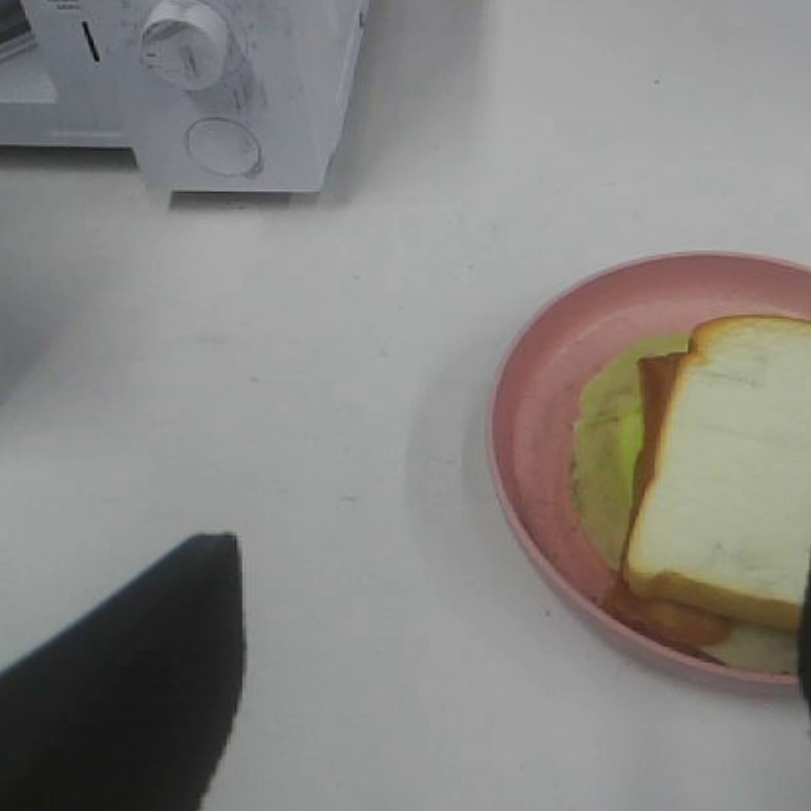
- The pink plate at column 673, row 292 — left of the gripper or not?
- Nope.
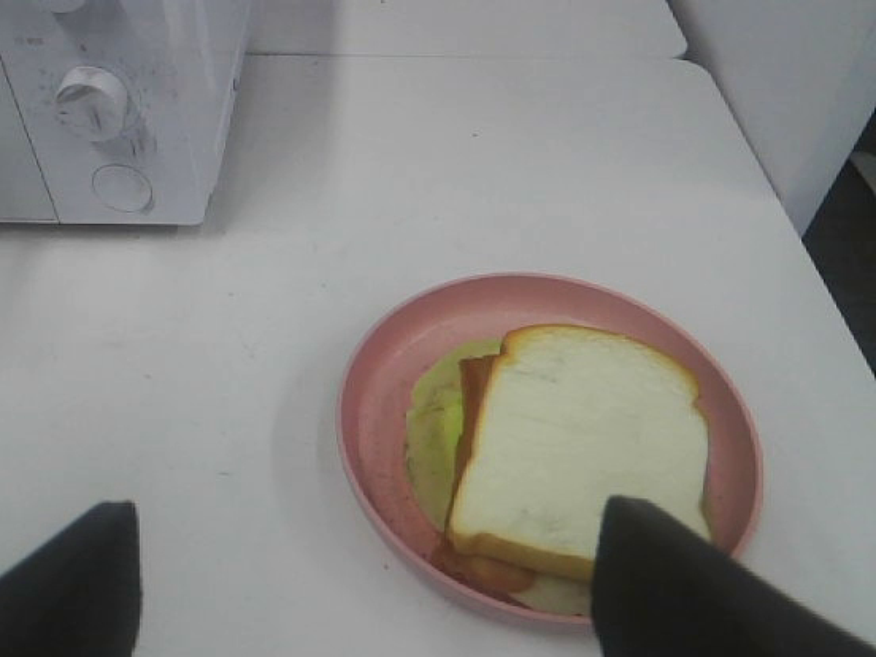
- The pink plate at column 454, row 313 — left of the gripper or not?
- Nope.
